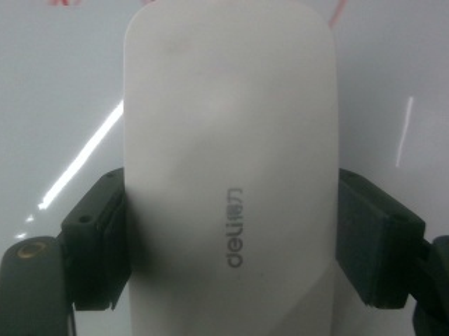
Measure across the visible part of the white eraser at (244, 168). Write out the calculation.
Physical size ≈ 6.2 cm
Edge pixels: (125, 168), (338, 168)
Apparent size = 338 - 125 = 213 px
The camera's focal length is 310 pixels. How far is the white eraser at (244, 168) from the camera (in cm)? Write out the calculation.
Distance = focal length · physical size / apparent size = 310 · 6.2 / 213 = 9.0 cm
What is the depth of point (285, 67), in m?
0.09
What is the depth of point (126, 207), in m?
0.09
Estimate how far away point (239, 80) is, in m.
0.09
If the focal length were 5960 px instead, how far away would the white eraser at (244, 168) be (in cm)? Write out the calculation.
Distance = focal length · physical size / apparent size = 5960 · 6.2 / 213 = 173.5 cm
